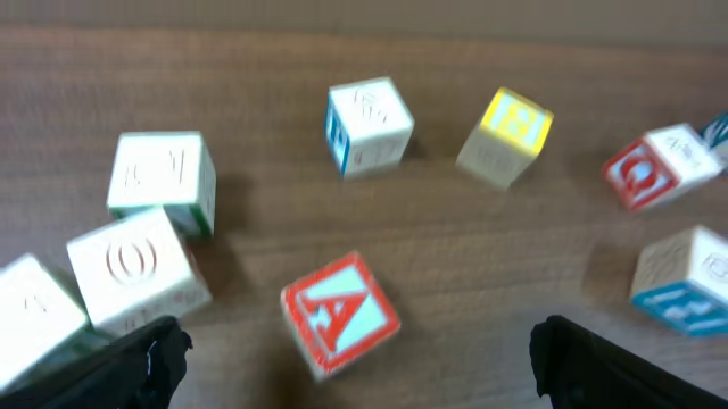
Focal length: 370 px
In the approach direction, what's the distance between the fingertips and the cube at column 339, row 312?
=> Approx. 2.7 centimeters.
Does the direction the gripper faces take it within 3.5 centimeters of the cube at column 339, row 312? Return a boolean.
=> True
